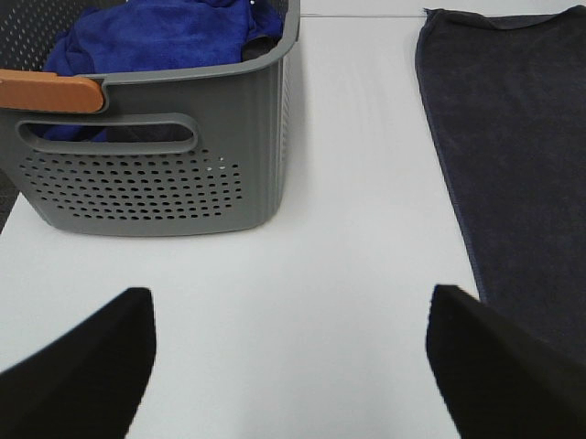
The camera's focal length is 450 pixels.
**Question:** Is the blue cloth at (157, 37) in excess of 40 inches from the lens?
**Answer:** No

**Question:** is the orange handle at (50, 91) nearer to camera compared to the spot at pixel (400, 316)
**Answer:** Yes

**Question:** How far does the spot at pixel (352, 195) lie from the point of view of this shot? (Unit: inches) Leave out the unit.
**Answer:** 18.5

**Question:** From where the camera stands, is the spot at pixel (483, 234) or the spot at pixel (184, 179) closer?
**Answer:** spot at pixel (184, 179)

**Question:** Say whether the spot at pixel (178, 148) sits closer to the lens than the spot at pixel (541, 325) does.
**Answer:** Yes

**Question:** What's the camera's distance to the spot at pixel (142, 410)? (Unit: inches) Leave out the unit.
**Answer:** 13.3

